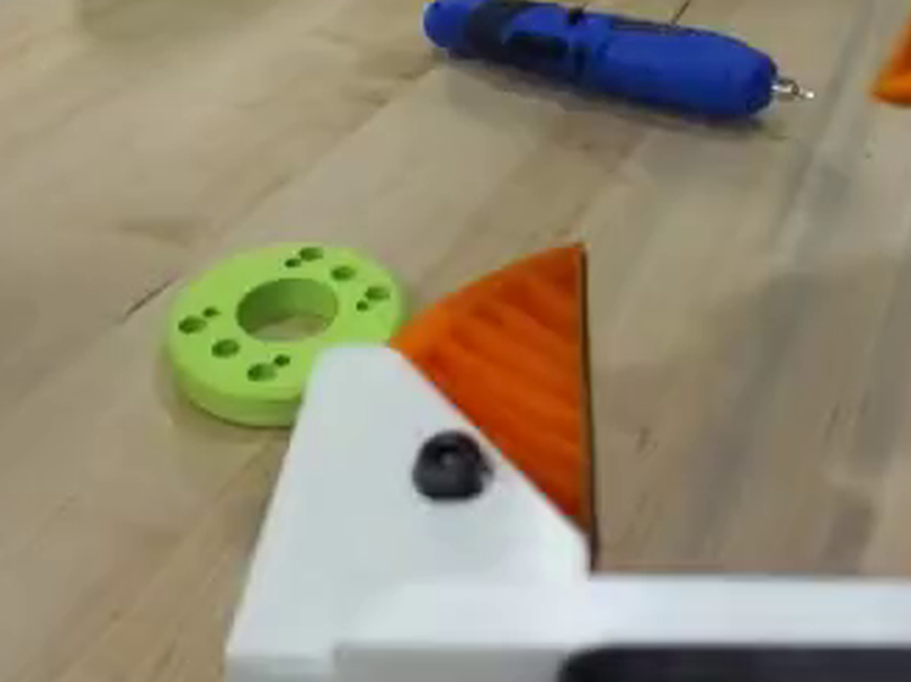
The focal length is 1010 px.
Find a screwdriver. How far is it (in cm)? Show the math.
Position in the image: (605, 45)
Edges: (424, 22), (802, 93)
Span in the image = √((802 - 424)² + (93 - 22)²) = 385 px
Physical span ≈ 23.0 cm
Distance = focal length × physical span / span in the image = 1010 × 23.0 / 385 = 60.3 cm
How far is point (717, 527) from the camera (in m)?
0.345
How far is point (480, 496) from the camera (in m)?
0.128
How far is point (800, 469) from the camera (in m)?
0.369
